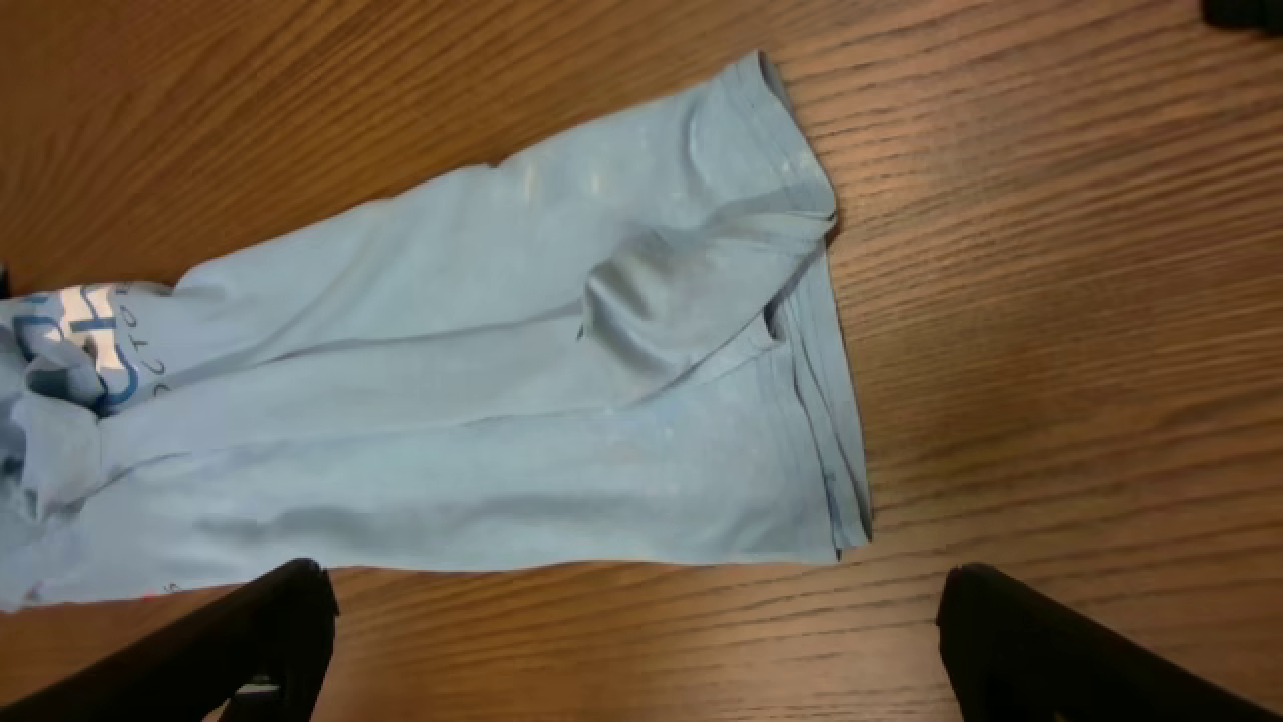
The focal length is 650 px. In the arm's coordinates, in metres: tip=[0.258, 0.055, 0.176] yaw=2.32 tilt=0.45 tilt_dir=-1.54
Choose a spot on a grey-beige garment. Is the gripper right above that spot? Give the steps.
Grey-beige garment: at (506, 374)
Going straight down, the gripper lands at: (792, 384)
Error right in the image ≈ -0.136 m
Error up in the image ≈ -0.004 m
Image right, in the arm's axes = (cos(yaw), sin(yaw)) = (cos(2.32), sin(2.32)) = (-0.681, 0.732)
Image up, in the arm's axes = (-sin(yaw), cos(yaw)) = (-0.732, -0.681)
Move = error right × image right + error up × image up = -0.136 × (-0.681, 0.732) + (-0.004) × (-0.732, -0.681) = (0.096, -0.097) m
Goal = tip + move = (0.258, 0.055) + (0.096, -0.097) = (0.354, -0.042) m
Distance to move = √(0.096² + (-0.097)²) = 0.136 m
Lined up (within 0.02 m)? 0.136 ≥ 0.02, so no
